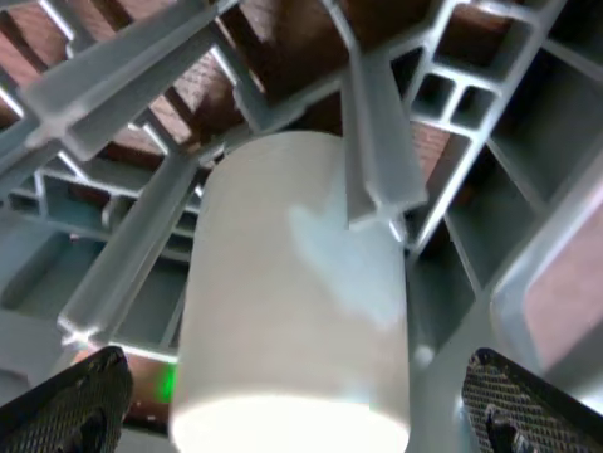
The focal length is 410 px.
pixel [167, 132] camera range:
15.2 cm.
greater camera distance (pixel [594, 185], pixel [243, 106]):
Pixel [243, 106].
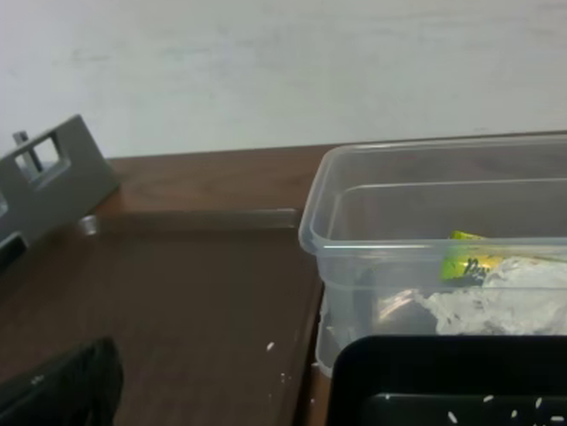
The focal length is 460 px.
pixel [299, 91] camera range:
59.7 cm.
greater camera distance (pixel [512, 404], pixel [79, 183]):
Pixel [79, 183].
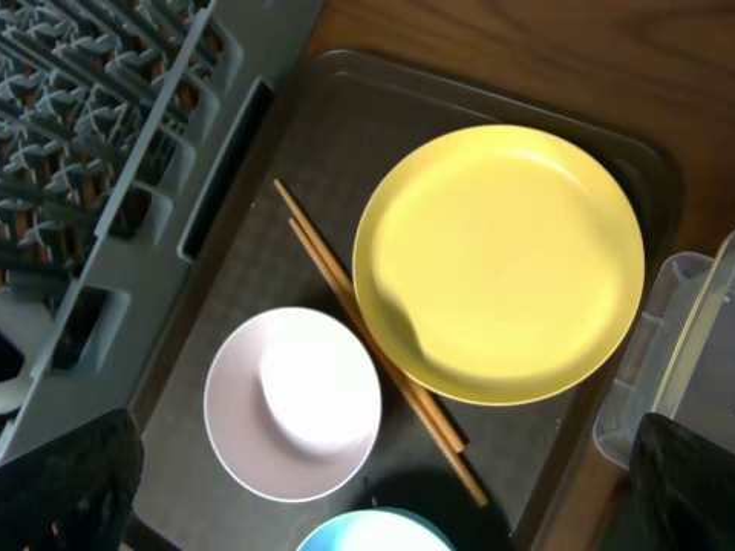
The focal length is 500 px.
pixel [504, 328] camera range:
33.2 cm.
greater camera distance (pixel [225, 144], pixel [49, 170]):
Pixel [49, 170].
